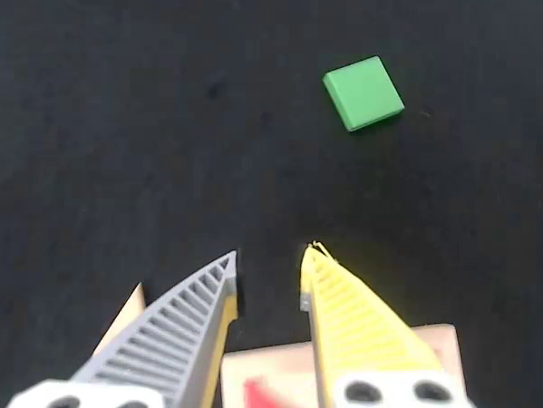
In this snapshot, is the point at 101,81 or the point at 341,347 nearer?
the point at 341,347

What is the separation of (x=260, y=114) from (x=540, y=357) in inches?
7.95

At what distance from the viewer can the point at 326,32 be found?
0.240 meters

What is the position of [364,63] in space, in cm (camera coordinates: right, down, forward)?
(5.3, -7.9, 23.3)

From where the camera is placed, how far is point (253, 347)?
0.659 ft

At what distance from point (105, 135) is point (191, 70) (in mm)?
57

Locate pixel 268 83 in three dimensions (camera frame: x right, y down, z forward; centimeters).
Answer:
(-0.2, -6.6, 22.7)

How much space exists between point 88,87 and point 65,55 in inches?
0.82

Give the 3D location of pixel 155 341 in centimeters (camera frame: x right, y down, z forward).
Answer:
(-2.5, 3.0, 9.0)

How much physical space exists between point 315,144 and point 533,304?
15.0cm

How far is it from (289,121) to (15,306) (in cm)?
15.9

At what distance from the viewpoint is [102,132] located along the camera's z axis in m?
0.205

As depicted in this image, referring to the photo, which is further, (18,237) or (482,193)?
(482,193)

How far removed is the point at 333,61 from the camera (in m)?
0.237

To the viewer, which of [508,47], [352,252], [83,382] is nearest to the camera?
[83,382]

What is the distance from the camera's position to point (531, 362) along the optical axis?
22.7 cm

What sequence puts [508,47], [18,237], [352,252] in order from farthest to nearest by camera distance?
[508,47] → [352,252] → [18,237]

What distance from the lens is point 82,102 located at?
205 millimetres

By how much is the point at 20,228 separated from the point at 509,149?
268 mm

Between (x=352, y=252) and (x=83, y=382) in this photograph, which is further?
(x=352, y=252)

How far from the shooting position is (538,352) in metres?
0.229

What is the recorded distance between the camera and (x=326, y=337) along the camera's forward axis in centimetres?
9.2

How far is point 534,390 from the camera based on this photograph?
8.87 inches
